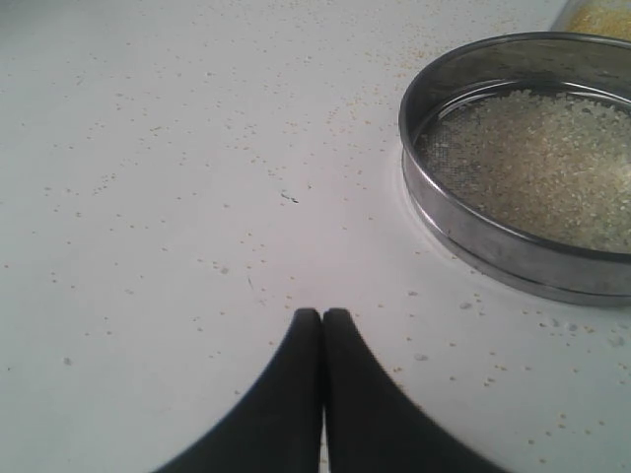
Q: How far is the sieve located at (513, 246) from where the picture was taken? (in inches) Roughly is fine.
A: Approximately 9 in.
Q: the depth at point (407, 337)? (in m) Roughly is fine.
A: Approximately 0.25 m.
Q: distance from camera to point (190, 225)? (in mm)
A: Approximately 312 mm.
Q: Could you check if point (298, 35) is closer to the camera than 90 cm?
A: Yep.
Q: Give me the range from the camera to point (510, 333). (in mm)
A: Approximately 247 mm.
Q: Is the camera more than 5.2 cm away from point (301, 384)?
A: Yep.
